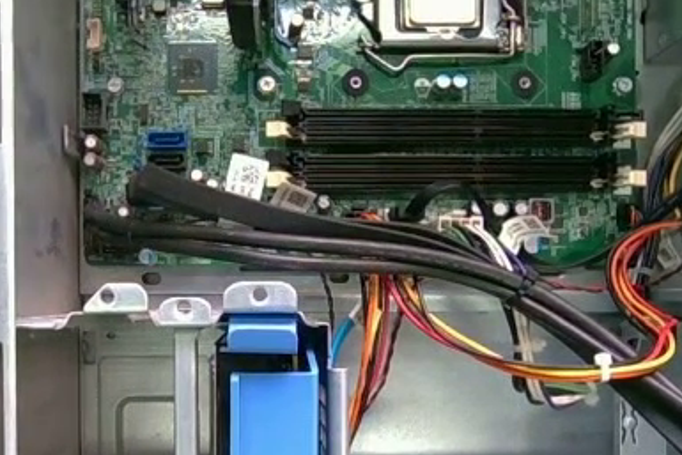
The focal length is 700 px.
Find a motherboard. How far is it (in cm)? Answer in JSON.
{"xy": [316, 41], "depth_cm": 30.8}
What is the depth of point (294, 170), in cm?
29.5
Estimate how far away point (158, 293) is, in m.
0.32
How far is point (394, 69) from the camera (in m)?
0.31
